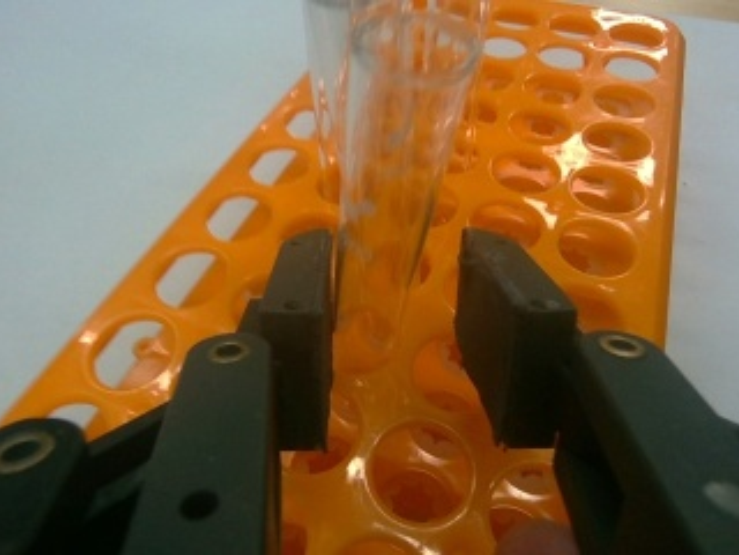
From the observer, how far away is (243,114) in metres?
0.246

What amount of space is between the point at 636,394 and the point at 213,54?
288 millimetres

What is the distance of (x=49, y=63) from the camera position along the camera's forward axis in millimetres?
280

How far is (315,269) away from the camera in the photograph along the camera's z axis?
8.5cm

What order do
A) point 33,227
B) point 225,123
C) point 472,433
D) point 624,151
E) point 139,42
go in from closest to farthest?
point 472,433 → point 624,151 → point 33,227 → point 225,123 → point 139,42

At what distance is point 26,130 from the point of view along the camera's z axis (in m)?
0.241

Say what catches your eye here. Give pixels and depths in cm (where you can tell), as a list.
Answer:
- orange rack [573, 174]: 14.3 cm
- clear glass tube [396, 174]

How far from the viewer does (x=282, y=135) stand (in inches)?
6.18

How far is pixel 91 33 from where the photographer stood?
0.300 meters

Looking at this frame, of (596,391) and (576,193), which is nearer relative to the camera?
(596,391)

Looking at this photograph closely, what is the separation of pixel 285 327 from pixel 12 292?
16.2cm

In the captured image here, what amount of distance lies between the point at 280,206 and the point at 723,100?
0.234 m

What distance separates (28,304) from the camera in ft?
0.584

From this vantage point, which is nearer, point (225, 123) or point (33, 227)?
point (33, 227)

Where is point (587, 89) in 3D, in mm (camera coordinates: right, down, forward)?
(73, -63, 168)

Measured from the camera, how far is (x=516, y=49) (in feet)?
0.615

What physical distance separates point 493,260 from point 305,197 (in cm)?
6.9

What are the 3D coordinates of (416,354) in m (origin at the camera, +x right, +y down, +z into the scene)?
(0.010, 0.016, 0.106)
